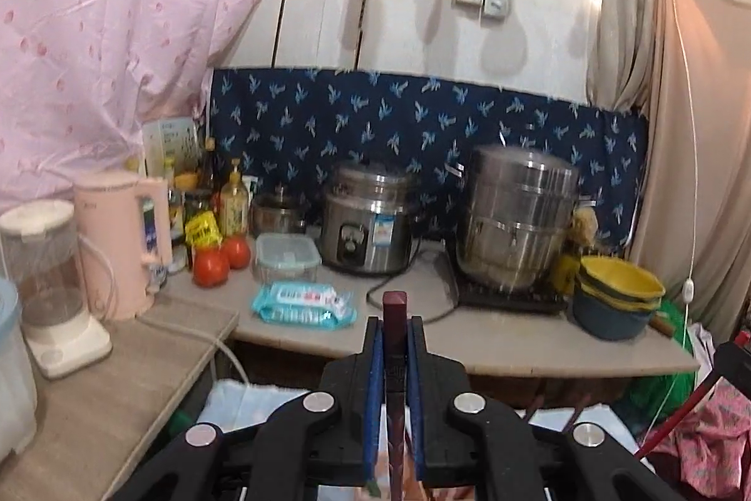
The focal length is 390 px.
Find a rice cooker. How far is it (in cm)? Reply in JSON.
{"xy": [369, 222], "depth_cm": 90.8}
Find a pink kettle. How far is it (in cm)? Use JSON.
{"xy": [122, 240], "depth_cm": 52.6}
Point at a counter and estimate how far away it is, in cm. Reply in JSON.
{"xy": [507, 347], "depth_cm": 73.6}
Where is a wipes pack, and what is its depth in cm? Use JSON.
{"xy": [303, 304], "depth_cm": 71.2}
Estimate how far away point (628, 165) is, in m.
1.068
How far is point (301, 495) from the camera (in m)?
0.051
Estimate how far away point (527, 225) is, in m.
0.817
